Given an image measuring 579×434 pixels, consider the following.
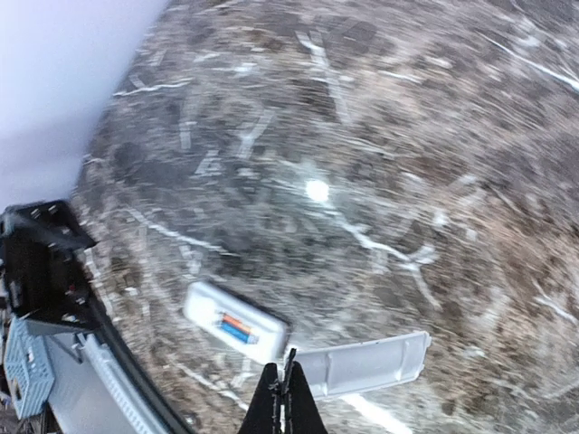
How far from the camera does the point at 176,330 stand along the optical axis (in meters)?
0.379

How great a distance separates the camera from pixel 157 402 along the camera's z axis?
380mm

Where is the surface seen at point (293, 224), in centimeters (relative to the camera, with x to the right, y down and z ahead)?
(1.3, 0.7, 32.0)

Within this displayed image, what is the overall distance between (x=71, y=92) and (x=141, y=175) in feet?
1.120

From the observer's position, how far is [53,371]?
592 millimetres

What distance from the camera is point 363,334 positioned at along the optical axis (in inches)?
10.37

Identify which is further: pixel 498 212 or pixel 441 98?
pixel 441 98

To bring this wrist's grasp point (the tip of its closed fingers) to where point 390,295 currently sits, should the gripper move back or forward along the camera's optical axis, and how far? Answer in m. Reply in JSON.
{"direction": "forward", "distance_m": 0.165}

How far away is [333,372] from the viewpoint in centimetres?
9.8

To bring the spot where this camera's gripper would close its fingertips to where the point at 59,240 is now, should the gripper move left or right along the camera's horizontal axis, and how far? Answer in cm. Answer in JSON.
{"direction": "left", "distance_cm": 18.2}

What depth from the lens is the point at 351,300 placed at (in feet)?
0.904

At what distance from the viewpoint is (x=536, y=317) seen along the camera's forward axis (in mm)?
188

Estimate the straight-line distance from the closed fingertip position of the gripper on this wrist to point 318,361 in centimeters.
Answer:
1.3

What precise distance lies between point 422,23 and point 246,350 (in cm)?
40.9

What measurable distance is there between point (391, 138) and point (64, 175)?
0.728 meters

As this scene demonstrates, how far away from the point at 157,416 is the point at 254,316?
0.263 metres

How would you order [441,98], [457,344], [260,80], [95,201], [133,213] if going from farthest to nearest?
[95,201] → [133,213] → [260,80] → [441,98] → [457,344]

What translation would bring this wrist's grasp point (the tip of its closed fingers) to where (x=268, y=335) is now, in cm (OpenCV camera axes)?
(-1.3, 6.5, 19.8)

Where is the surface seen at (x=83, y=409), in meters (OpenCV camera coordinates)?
(-0.431, 0.418, 0.492)

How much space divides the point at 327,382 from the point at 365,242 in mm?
194

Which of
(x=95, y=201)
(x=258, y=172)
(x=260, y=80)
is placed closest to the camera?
(x=258, y=172)

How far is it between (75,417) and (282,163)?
2.420 ft

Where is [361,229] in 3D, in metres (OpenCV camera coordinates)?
(0.075, 0.011, 0.283)

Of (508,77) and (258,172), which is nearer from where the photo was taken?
(508,77)

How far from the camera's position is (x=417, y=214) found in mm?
259

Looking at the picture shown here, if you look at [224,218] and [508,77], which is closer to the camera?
[508,77]

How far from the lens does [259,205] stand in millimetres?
346
